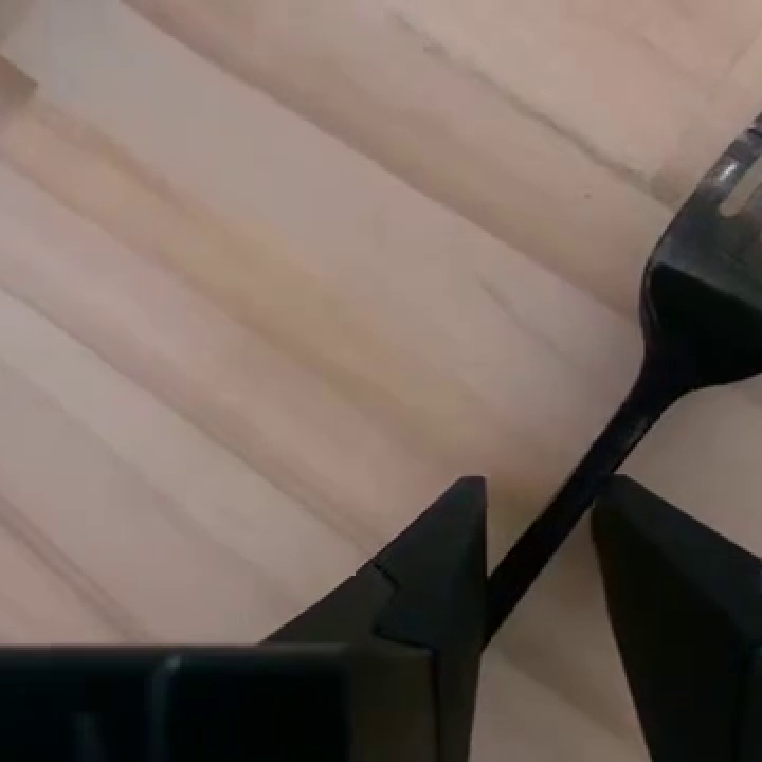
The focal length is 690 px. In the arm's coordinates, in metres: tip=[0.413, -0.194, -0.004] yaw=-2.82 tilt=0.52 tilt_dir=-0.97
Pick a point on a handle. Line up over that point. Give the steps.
Handle: pixel (534, 555)
Where the gripper would land: (552, 501)
Error right in the picture ~ -0.003 m
Error up in the picture ~ -0.009 m
Picture right, in the arm's axes = (cos(yaw), sin(yaw)) = (cos(-2.82), sin(-2.82)) = (-0.949, -0.316)
Picture up, in the arm's axes = (-sin(yaw), cos(yaw)) = (0.316, -0.949)
Move = error right * picture right + error up * picture up = -0.003 * (-0.949, -0.316) + (-0.009) * (0.316, -0.949) = (0.000, 0.009) m
New position = tip + move = (0.413, -0.194) + (0.000, 0.009) = (0.413, -0.185) m
Length of the move = sqrt(0.000**2 + 0.009**2) = 0.009 m
Already lined up (within 0.02 m)? 0.009 < 0.02, so yes
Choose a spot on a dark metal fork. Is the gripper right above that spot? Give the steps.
Dark metal fork: pixel (724, 288)
Where the gripper would land: (552, 501)
Error right in the picture ~ 0.024 m
Error up in the picture ~ 0.028 m
Picture right, in the arm's axes = (cos(yaw), sin(yaw)) = (cos(-2.82), sin(-2.82)) = (-0.949, -0.316)
Picture up, in the arm's axes = (-sin(yaw), cos(yaw)) = (0.316, -0.949)
Move = error right * picture right + error up * picture up = 0.024 * (-0.949, -0.316) + 0.028 * (0.316, -0.949) = (-0.014, -0.034) m
New position = tip + move = (0.413, -0.194) + (-0.014, -0.034) = (0.399, -0.228) m
Length of the move = sqrt((-0.014)**2 + (-0.034)**2) = 0.037 m
Lined up (within 0.02 m)? 0.037 >= 0.02, so no
